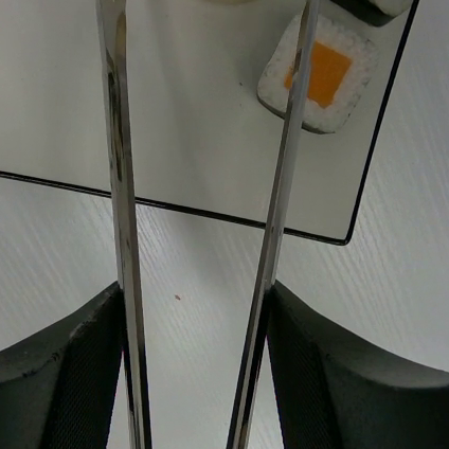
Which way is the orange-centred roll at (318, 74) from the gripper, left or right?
Right, no doubt.

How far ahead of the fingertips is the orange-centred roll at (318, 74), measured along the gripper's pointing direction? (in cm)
Looks like 7.9 cm.

